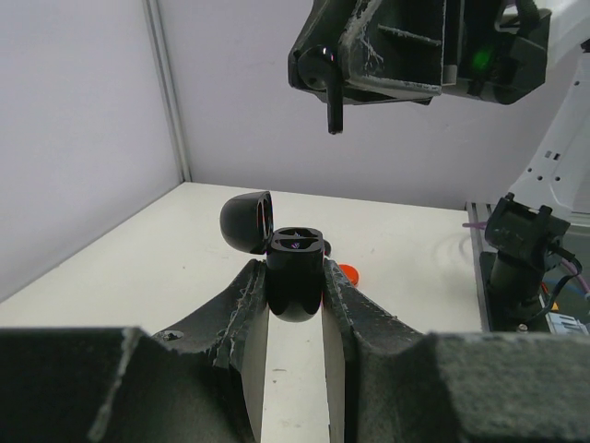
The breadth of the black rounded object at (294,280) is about 2.0 cm.
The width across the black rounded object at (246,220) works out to 1.9 cm.
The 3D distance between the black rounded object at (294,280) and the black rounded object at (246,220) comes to 2.6 cm.
